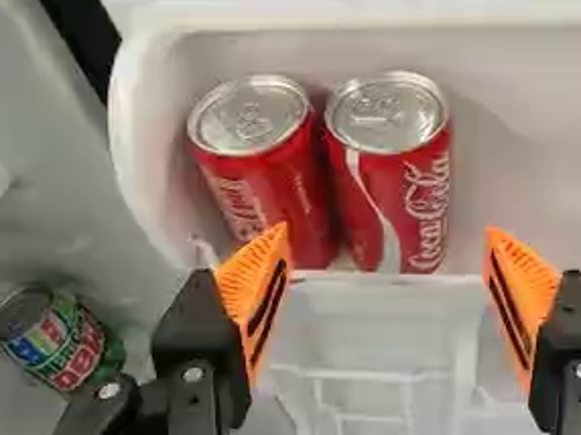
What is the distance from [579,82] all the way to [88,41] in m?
0.241

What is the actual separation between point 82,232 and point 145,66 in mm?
222

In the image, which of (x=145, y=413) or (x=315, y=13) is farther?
(x=315, y=13)

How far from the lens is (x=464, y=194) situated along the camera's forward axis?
268 millimetres

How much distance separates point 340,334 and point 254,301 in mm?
192

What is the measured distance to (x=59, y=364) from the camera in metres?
0.462

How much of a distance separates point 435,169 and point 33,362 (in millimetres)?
384

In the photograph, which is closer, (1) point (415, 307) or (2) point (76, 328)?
(1) point (415, 307)

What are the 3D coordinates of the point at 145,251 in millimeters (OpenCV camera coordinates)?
(-106, 23, 403)

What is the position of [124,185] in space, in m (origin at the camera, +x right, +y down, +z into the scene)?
(-0.068, -0.015, 0.222)

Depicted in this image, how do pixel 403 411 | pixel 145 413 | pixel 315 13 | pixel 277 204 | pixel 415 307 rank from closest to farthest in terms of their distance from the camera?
pixel 145 413 < pixel 315 13 < pixel 277 204 < pixel 415 307 < pixel 403 411

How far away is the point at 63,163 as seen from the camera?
1.101 ft

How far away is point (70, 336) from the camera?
0.457 m

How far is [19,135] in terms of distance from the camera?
0.324m

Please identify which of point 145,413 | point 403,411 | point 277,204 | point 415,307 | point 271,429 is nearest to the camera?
point 145,413

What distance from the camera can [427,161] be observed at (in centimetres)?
19.4

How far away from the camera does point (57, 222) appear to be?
399mm

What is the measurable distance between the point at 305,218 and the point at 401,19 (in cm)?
10.2

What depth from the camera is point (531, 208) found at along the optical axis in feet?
0.858

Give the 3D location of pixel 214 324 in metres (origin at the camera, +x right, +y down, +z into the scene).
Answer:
(-0.019, 0.028, 0.140)

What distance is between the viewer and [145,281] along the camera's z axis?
446 millimetres

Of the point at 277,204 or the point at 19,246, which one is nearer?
the point at 277,204

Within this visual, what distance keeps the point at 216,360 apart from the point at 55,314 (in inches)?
13.92
